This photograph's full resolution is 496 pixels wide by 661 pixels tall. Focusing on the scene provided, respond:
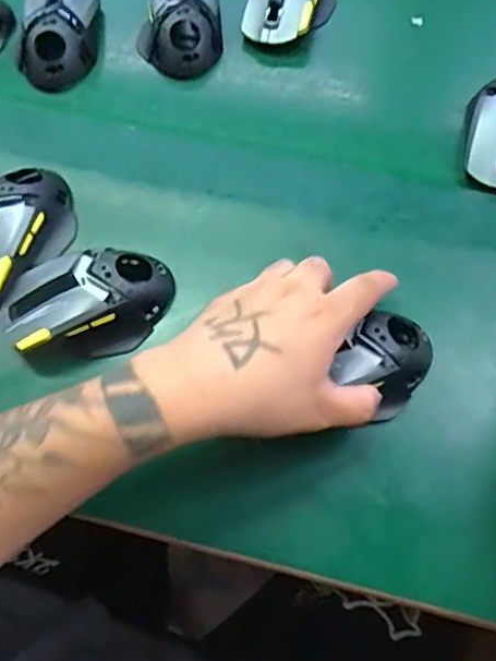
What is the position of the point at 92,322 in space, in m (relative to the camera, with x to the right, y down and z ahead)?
(-0.104, -0.006, 0.411)

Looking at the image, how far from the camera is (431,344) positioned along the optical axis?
43.1 cm

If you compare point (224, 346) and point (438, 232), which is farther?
point (438, 232)

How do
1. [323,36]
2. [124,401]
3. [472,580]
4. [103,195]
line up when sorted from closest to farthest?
[124,401]
[472,580]
[103,195]
[323,36]

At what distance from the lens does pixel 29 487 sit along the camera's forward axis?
0.314 meters

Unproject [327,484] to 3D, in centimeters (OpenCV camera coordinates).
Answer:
(5.1, 9.8, 39.4)

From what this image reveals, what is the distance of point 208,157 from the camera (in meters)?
0.490

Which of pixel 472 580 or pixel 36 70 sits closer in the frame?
pixel 472 580

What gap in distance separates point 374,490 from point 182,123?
325 millimetres

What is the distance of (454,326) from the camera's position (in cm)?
43.6

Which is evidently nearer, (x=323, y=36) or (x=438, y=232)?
(x=438, y=232)

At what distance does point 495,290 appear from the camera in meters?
0.443

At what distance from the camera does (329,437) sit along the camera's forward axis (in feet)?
1.336

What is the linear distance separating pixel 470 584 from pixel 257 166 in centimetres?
32.9

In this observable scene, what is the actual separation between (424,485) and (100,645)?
266 millimetres

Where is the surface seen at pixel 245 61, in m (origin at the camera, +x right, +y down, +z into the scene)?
(-0.002, -0.237, 0.535)

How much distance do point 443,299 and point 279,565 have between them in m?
0.213

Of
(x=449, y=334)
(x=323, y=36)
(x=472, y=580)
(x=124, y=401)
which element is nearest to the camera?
(x=124, y=401)

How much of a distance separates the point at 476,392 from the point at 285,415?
15.9 centimetres

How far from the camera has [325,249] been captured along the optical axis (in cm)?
44.3

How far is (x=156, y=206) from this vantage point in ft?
1.547

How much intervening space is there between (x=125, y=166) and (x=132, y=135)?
0.031 m

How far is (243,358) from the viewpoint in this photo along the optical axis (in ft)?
1.076
